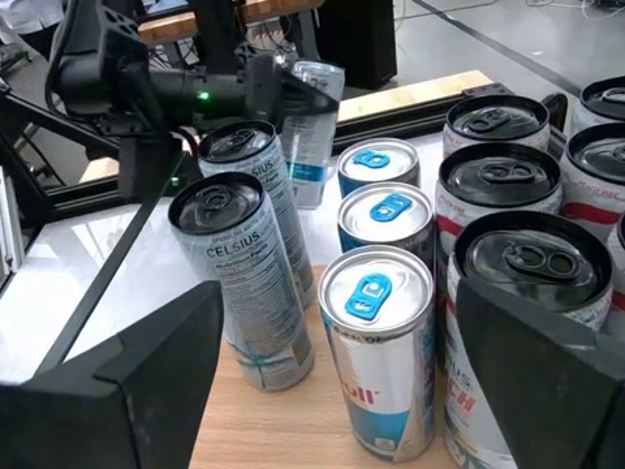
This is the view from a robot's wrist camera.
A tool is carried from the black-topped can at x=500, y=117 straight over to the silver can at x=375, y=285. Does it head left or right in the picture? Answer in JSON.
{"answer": "left"}
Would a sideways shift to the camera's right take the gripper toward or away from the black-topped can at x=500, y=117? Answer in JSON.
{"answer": "toward"}
